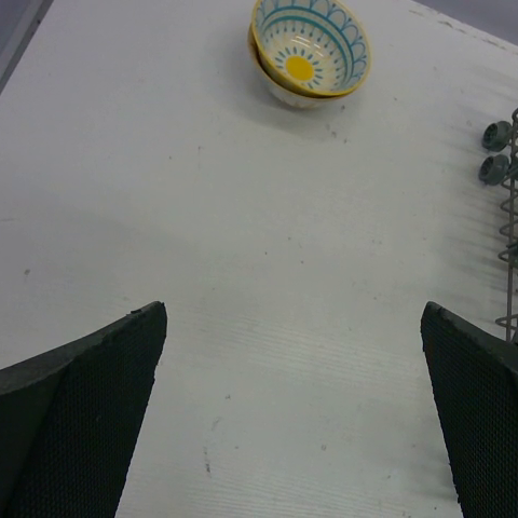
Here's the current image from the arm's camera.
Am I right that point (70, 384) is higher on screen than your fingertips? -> No
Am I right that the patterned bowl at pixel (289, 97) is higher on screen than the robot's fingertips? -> Yes
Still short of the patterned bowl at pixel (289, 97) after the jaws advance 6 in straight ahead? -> Yes
